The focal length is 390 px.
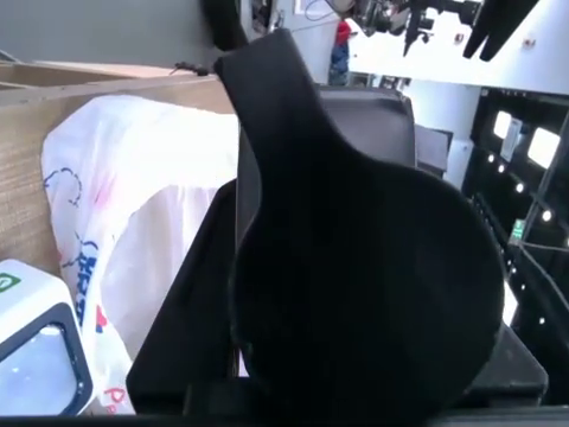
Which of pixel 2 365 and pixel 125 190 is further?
pixel 125 190

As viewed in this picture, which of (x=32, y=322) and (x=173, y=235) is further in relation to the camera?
(x=173, y=235)

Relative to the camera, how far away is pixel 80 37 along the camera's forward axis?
3.758 ft

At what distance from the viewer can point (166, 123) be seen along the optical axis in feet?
0.989

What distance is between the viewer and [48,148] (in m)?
0.271

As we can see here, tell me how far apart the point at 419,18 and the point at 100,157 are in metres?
2.187

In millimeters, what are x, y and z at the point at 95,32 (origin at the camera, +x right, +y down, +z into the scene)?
(-596, -572, 1202)

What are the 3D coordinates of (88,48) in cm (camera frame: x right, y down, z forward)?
(-60.9, -51.5, 118.4)

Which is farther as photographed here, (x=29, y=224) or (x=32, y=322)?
(x=29, y=224)

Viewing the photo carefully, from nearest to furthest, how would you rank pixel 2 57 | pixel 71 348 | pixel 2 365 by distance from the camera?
pixel 2 365 < pixel 71 348 < pixel 2 57

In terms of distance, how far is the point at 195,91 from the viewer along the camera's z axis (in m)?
0.461

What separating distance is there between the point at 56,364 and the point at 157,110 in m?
0.193

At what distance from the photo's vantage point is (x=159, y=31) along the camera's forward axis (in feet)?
4.964

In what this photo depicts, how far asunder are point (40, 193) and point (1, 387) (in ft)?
0.429

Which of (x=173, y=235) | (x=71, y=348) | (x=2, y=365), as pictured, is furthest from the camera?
(x=173, y=235)

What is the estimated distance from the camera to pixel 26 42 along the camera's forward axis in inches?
38.49

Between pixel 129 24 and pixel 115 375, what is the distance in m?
1.378

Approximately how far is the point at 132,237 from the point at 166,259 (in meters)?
0.050

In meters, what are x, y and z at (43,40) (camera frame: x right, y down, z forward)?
(-0.652, -0.467, 1.024)

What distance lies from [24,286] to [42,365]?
5.0cm

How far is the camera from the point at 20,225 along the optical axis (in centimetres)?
26.4

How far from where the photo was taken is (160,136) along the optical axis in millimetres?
295

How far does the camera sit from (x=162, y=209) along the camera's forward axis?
413 mm
